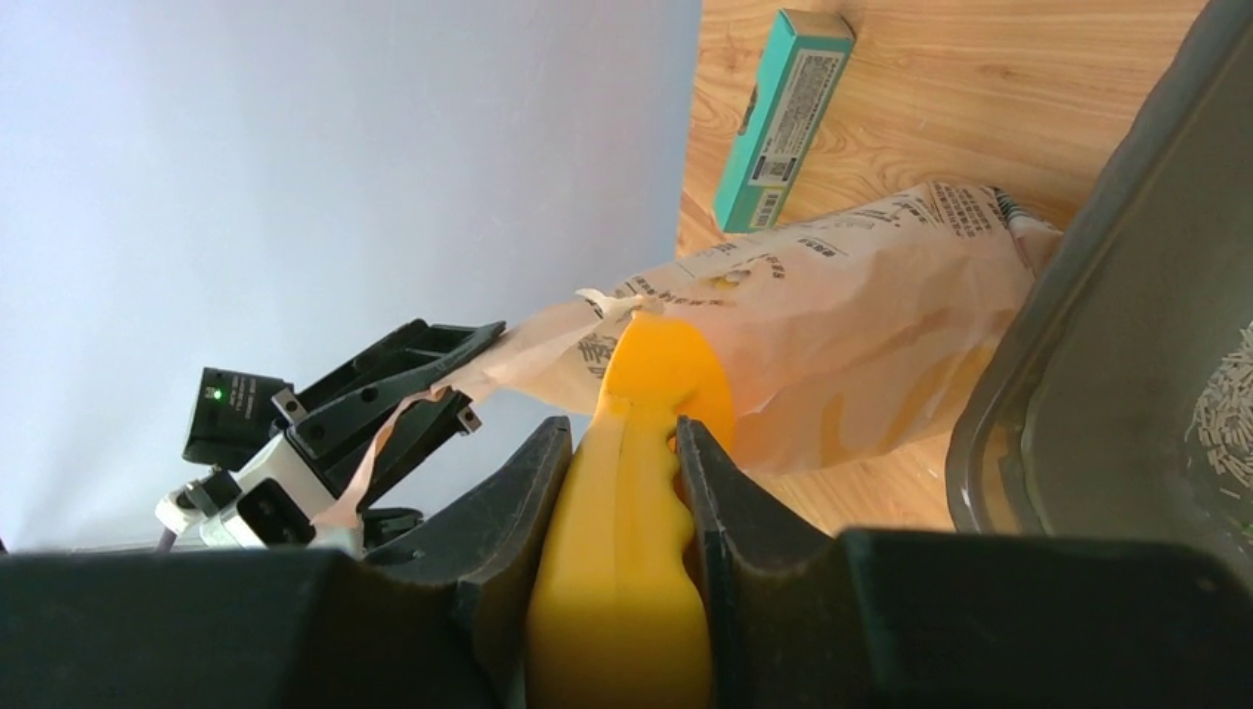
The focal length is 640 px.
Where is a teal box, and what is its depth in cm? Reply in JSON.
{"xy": [807, 52], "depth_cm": 45.8}
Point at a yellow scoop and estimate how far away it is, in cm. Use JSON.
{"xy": [615, 616], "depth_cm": 7.7}
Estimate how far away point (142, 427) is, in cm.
85.8
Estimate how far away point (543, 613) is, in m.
0.078
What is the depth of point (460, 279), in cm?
85.9
